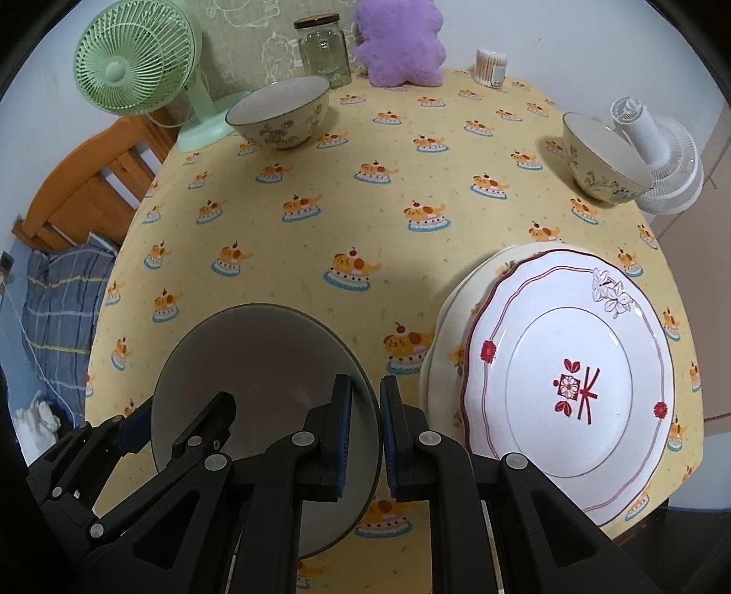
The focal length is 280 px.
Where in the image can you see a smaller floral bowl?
[602, 160]

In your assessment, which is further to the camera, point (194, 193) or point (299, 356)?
point (194, 193)

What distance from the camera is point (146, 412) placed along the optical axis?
4.48 inches

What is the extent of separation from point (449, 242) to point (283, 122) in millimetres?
199

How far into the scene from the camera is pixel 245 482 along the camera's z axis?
0.213 ft

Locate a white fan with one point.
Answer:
[658,155]

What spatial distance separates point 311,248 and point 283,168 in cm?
12.7

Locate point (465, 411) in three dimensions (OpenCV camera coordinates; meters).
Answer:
(0.049, 0.047, 0.124)

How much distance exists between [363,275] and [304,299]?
49 millimetres

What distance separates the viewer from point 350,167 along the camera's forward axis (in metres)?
0.265

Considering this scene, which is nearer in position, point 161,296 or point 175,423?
point 175,423

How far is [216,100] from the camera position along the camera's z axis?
39.6 centimetres

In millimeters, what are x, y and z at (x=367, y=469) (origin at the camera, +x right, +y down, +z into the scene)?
(2, 66, 105)

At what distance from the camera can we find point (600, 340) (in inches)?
5.76

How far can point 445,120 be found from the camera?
29.0 cm

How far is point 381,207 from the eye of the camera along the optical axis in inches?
9.42

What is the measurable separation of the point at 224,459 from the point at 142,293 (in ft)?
0.894

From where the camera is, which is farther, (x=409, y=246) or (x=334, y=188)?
(x=334, y=188)

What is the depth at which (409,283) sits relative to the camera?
208 millimetres
